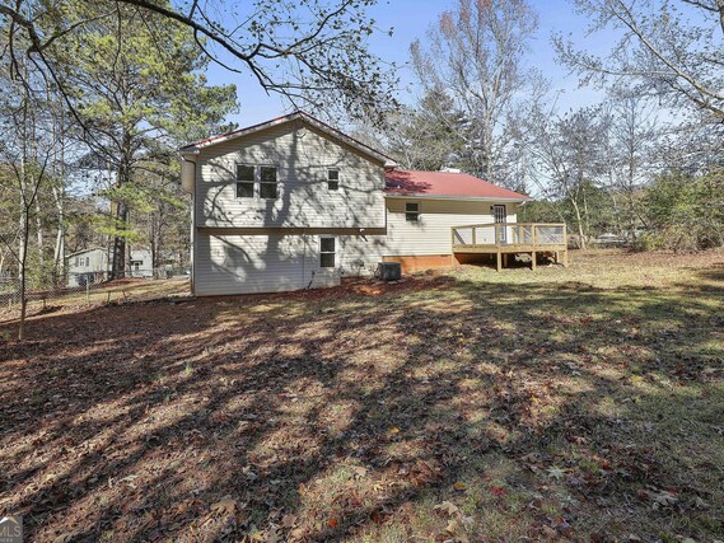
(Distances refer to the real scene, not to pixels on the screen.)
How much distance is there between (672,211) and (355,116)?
15450 millimetres

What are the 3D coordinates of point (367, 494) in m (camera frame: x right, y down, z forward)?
(0.03, 1.57, 2.69)

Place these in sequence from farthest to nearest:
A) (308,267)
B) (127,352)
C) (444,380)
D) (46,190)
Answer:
(46,190) → (308,267) → (127,352) → (444,380)

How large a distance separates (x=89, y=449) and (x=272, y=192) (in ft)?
39.2

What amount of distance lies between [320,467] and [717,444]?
312cm

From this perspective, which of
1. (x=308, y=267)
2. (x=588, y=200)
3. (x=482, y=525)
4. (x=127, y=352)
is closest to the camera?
(x=482, y=525)

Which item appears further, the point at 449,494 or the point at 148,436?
the point at 148,436

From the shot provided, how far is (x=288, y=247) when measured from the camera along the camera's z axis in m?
14.7

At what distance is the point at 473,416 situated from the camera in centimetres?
375

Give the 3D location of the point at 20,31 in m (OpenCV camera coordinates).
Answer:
(-7.99, -5.63, 8.64)

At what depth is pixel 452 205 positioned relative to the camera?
1844 cm

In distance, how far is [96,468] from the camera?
301 centimetres

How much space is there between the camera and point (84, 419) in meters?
3.83

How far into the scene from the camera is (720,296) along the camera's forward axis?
26.4ft

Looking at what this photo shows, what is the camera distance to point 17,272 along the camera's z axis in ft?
68.9

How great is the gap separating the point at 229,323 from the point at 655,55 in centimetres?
1989

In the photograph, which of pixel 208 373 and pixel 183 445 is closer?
pixel 183 445

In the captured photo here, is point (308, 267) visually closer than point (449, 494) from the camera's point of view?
No

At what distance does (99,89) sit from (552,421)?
22240 millimetres

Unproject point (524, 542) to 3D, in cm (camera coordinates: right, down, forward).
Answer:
(93, 156, 223)

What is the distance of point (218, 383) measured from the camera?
4807 millimetres

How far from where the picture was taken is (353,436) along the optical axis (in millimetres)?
3480

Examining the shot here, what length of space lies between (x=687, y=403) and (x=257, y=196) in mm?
12955
